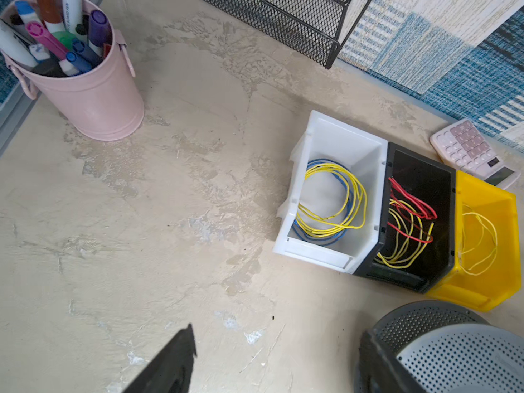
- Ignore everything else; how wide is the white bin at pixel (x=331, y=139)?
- 122 millimetres
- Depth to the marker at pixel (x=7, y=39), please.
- 201 millimetres
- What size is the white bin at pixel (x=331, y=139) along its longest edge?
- 184 millimetres
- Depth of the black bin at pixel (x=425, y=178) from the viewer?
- 380 millimetres
